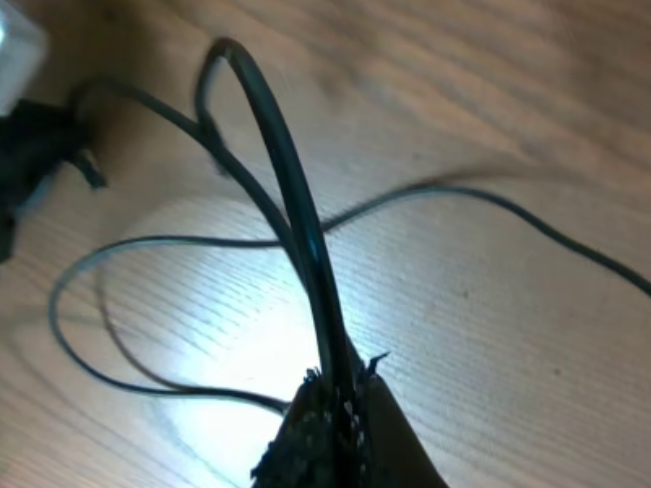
Depth-wise, which is further back, the point at [72, 372] or the point at [372, 360]? point at [72, 372]
